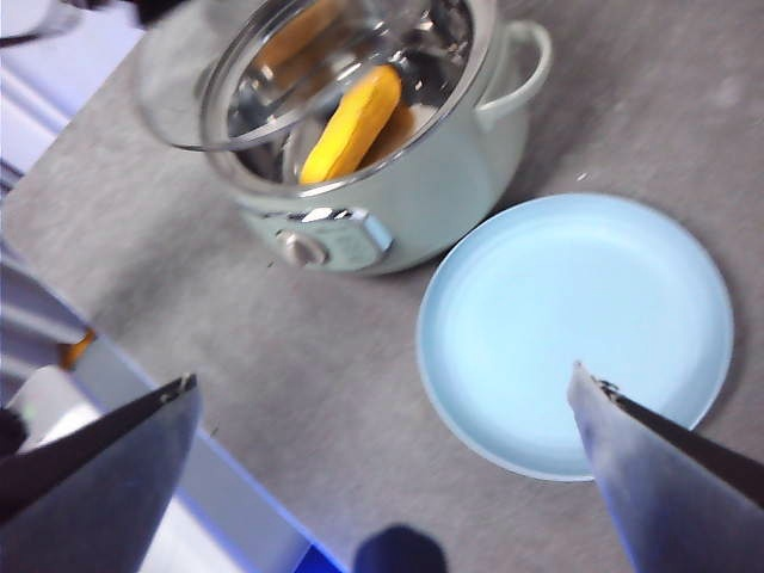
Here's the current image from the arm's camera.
Estimate how far the plate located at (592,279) sits to the left or right of the gripper tips. Report lengths in millimeters.
Answer:
right: 145 mm
Give the end-effector-frame move to the yellow corn located at (367,106), all three parts. Report lengths in millimeters.
Answer:
left: 19 mm, then up: 49 mm, then forward: 343 mm
alignment move for the lid located at (232,72)? Report lengths in millimeters.
Answer:
left: 130 mm, then up: 75 mm
Along the line the hand is pointing, how far ahead of the fingertips does the lid located at (232,72) lie? Report lengths in millimeters.
Answer:
around 362 mm
